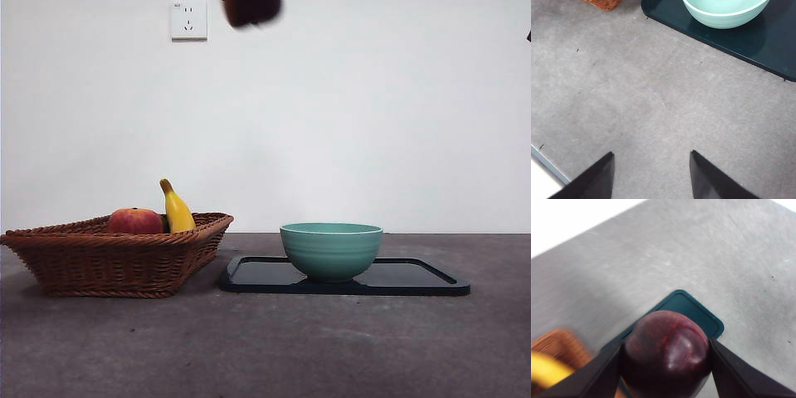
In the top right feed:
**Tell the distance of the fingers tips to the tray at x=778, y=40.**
0.274 m.

